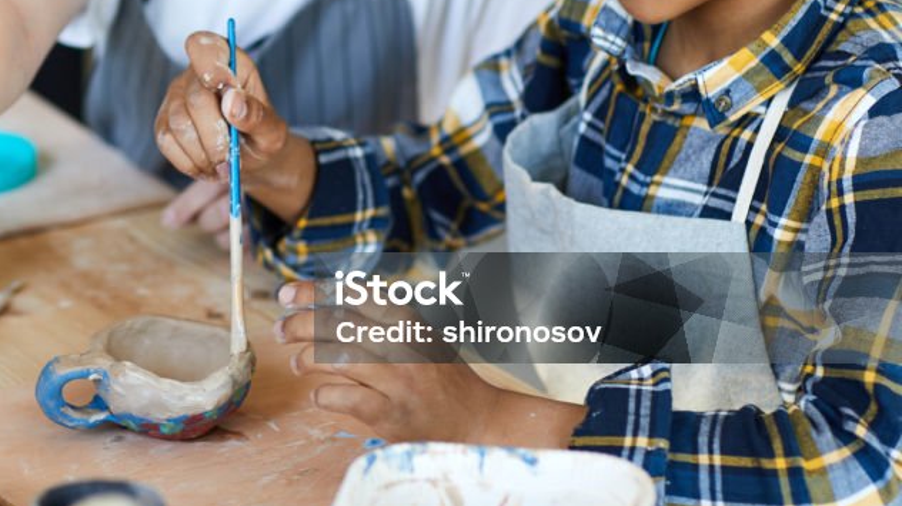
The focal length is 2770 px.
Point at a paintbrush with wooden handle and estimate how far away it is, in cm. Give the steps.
Position in the image: (236, 210)
Edge pixels: (230, 17), (239, 352)
Span in pixels = sqrt((239 - 230)^2 + (352 - 17)^2) = 335 px
Real span ≈ 18.3 cm
Depth = focal length * real span / span in pixels = 2770 * 18.3 / 335 = 151.3 cm
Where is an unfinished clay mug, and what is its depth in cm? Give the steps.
Position in the image: (151, 379)
Edge pixels: (34, 388), (250, 371)
Span in pixels = sqrt((250 - 34)^2 + (388 - 371)^2) = 217 px
Real span ≈ 11.6 cm
Depth = focal length * real span / span in pixels = 2770 * 11.6 / 217 = 148.1 cm
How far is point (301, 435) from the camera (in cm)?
149.7
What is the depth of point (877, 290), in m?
1.44
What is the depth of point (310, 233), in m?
1.73
